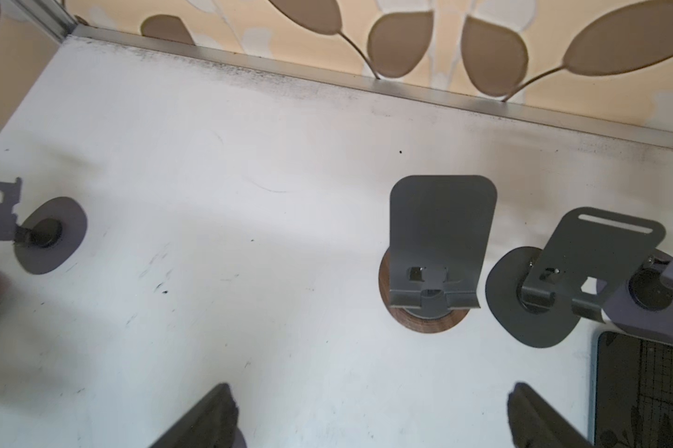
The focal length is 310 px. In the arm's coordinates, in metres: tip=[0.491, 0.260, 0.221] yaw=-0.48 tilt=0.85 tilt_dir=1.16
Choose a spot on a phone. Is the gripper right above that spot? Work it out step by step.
Phone: at (642, 429)
Going straight down, the gripper lands at: (384, 370)
Offset right in the image ≈ 0.205 m
Offset up in the image ≈ -0.041 m
Image right, in the arm's axes = (cos(yaw), sin(yaw)) = (cos(-0.48), sin(-0.48)) = (0.887, -0.462)
Image up, in the arm's axes = (-sin(yaw), cos(yaw)) = (0.462, 0.887)
Move = offset right * image right + offset up * image up = 0.205 * (0.887, -0.462) + (-0.041) * (0.462, 0.887) = (0.163, -0.131) m
Goal = tip + move = (0.491, 0.260) + (0.163, -0.131) = (0.654, 0.129) m
Distance to move = sqrt(0.163^2 + (-0.131)^2) = 0.209 m
Lined up (within 0.02 m)? 0.209 >= 0.02, so no
